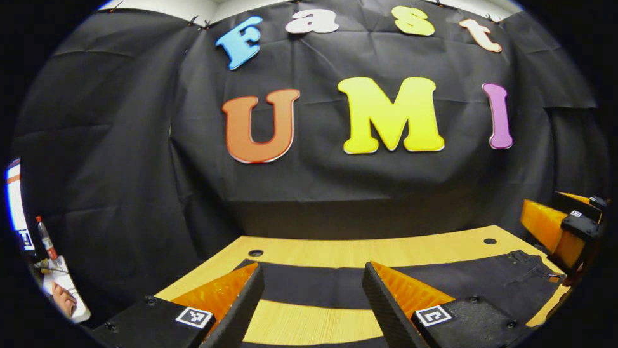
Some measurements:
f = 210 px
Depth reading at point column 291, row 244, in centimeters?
About 73.3 cm.

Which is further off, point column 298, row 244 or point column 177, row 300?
That's point column 298, row 244.

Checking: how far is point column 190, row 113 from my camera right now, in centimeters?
The depth is 73.2 cm.

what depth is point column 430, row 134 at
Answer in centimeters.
The depth is 59.7 cm.

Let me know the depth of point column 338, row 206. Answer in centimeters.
Its depth is about 67.5 cm.

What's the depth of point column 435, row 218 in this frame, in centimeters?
The camera is 62.1 cm from point column 435, row 218.

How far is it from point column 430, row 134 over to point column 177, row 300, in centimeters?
My estimate is 75.4 cm.

